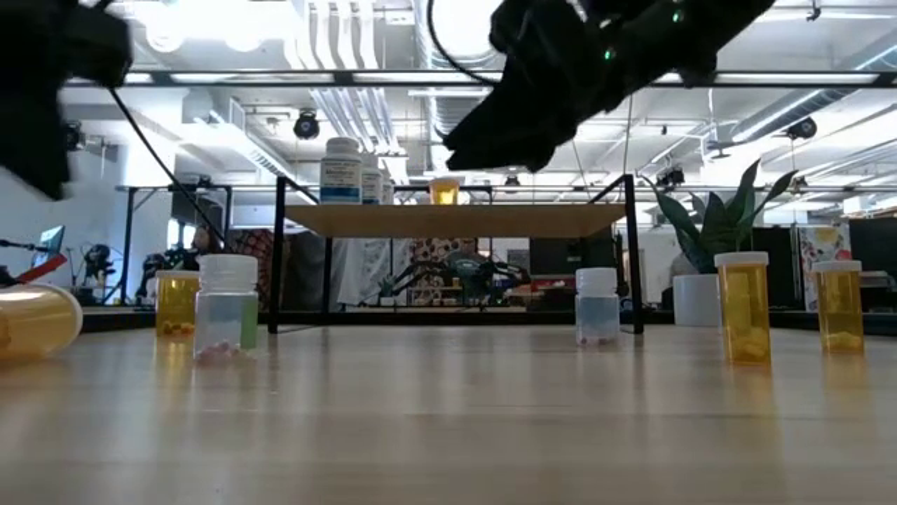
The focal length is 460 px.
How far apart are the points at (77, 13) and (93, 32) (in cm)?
5.7
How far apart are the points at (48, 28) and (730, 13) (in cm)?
46.4
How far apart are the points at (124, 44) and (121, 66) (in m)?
0.022
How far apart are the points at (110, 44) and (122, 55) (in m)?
0.013
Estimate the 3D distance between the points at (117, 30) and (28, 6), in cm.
4.9
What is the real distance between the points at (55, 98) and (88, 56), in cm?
6.9
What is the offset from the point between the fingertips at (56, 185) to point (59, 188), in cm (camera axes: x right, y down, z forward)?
-0.5, 0.1, 0.8
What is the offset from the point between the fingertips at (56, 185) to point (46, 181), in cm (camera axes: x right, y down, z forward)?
-1.0, -0.3, 0.5
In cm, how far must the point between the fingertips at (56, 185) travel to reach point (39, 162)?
2.0
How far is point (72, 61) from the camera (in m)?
0.284
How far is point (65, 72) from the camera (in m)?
0.283
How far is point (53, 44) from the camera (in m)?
0.273
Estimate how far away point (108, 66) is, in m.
0.339
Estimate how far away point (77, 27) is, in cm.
30.7
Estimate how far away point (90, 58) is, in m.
0.328
